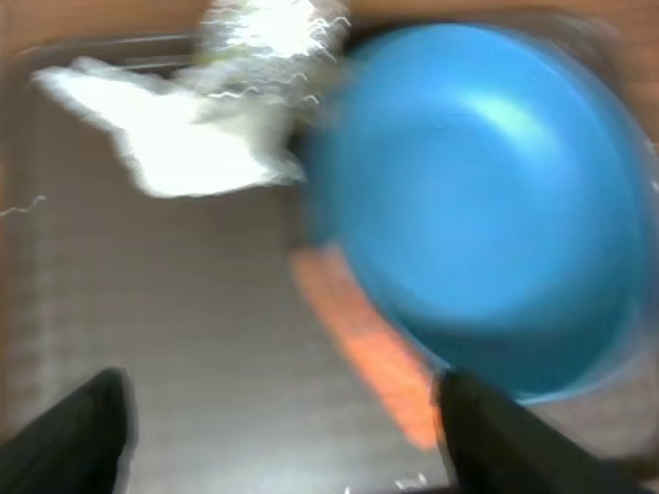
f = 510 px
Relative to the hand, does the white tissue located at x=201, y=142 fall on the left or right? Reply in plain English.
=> I'd say left.
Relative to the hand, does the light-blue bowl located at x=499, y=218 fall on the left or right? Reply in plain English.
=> I'd say right.
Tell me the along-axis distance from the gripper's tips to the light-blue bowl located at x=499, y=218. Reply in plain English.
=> Roughly 220mm.
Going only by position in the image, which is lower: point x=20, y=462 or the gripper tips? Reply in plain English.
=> In the image, point x=20, y=462 appears lower than the gripper tips.
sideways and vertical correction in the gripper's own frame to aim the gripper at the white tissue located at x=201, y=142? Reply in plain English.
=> The alignment correction needed for the white tissue located at x=201, y=142 in the gripper's own frame is 47mm left and 22mm down.
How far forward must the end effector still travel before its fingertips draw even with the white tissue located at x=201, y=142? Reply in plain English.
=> 221mm ahead.
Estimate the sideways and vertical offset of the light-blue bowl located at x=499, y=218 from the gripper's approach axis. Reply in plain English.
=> It's 141mm right and 73mm down in the gripper's frame.
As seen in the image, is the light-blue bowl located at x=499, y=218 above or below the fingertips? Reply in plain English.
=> The light-blue bowl located at x=499, y=218 appears above the fingertips in the image.
